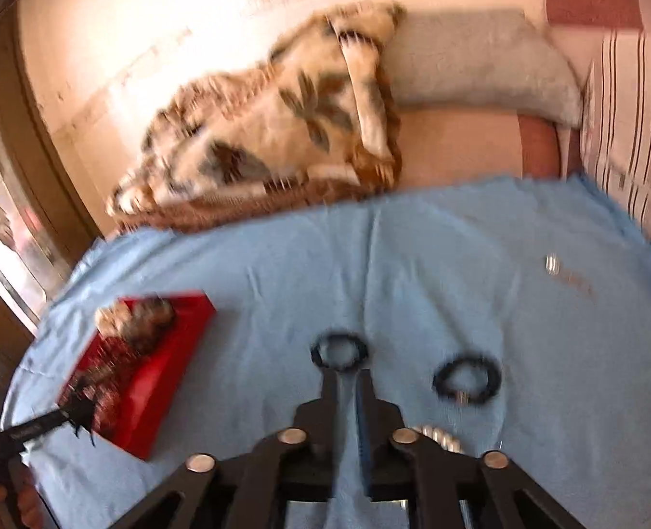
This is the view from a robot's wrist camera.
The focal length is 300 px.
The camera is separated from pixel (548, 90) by 33.0cm.
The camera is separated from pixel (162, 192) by 57.5cm.
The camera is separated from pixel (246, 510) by 4.5cm.
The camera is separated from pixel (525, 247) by 31.7cm.
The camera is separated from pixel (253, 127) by 46.8cm.
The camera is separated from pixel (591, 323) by 20.9cm.
